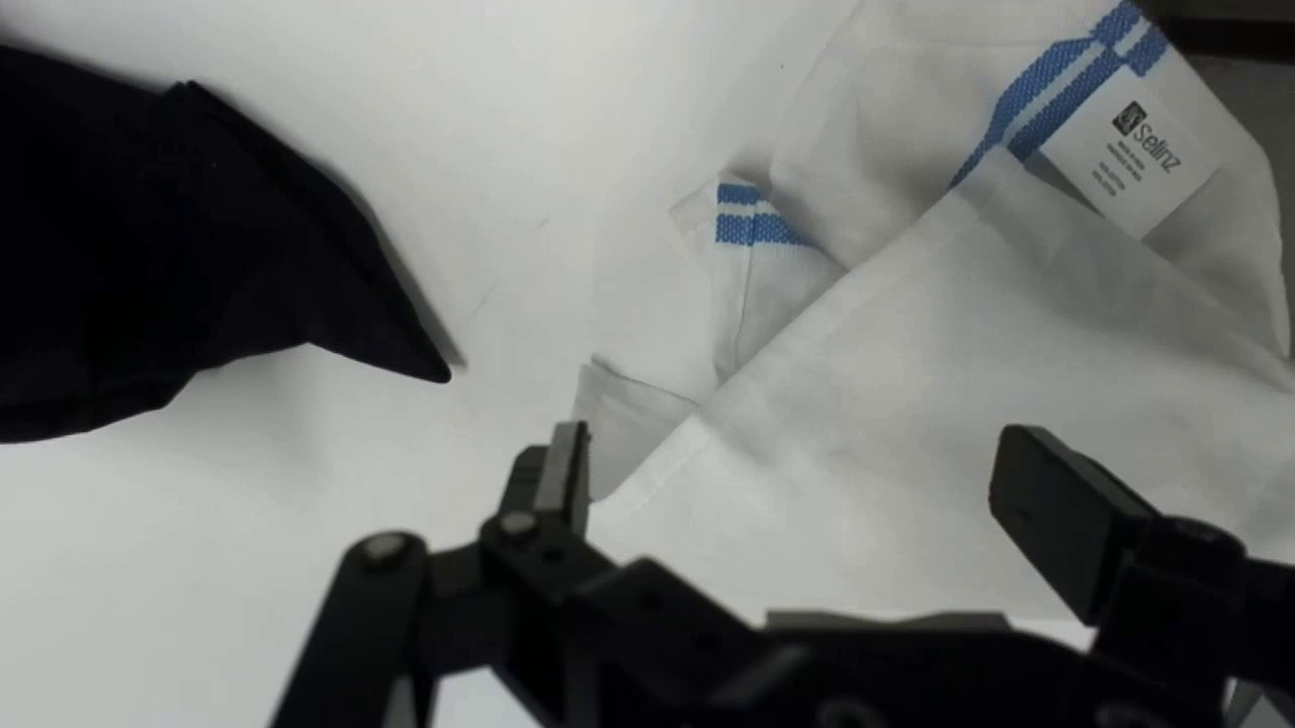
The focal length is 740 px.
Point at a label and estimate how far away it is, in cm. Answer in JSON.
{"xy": [1130, 155], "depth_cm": 26.2}
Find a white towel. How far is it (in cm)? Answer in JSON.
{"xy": [1014, 316], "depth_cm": 23.4}
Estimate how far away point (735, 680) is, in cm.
7.8
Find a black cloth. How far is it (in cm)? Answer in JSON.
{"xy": [190, 251], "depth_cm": 32.1}
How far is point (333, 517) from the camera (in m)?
0.431
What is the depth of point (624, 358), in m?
0.352
